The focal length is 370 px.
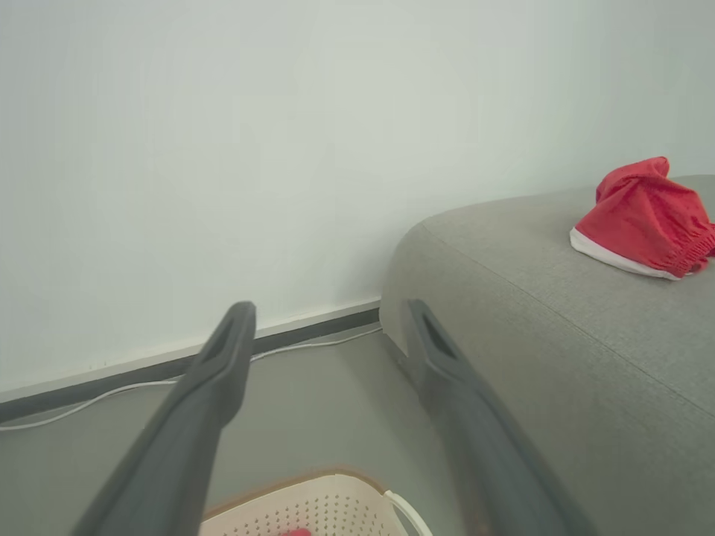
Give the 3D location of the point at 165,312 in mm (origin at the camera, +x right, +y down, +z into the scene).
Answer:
(-358, 82, 655)

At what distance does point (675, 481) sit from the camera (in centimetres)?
31.8

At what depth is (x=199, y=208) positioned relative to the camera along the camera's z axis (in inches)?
23.24

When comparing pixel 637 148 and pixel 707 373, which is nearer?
pixel 707 373

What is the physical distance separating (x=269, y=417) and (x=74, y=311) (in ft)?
1.26

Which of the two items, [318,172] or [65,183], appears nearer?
[65,183]

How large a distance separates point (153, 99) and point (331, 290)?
0.49 meters

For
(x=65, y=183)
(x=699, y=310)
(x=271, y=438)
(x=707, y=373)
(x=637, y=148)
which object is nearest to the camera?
(x=707, y=373)

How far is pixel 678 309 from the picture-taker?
0.40 metres

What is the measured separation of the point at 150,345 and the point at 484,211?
669 millimetres

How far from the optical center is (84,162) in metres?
0.48

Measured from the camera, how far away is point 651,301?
41.5 centimetres

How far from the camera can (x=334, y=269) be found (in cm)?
79.9

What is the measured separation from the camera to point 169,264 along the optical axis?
61.3 cm

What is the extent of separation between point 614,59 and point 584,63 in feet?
0.34

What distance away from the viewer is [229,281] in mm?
686

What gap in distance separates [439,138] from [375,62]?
0.687ft

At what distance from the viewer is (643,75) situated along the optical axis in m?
0.92

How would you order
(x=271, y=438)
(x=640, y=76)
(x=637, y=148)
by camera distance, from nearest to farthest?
(x=271, y=438) < (x=640, y=76) < (x=637, y=148)

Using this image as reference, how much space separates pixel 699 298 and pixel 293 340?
69.0 centimetres

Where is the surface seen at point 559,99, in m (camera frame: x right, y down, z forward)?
(0.447, -0.374, 0.833)

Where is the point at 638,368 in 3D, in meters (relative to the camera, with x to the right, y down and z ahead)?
(0.276, 0.098, 0.360)

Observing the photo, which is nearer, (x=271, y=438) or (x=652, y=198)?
(x=652, y=198)
